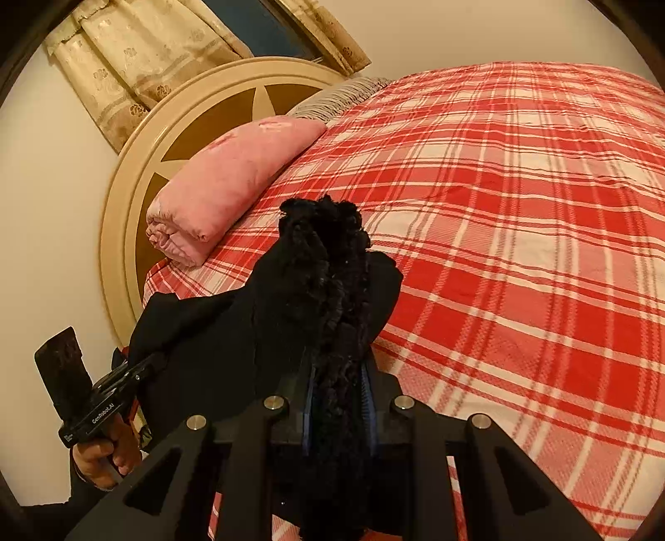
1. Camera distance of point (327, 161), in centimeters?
53.0 cm
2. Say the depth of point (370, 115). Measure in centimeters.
64.1 cm
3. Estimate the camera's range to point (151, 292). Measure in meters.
0.665 m
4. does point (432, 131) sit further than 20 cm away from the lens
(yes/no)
yes
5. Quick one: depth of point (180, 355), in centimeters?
19.1 cm
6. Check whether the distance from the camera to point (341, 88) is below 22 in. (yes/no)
no
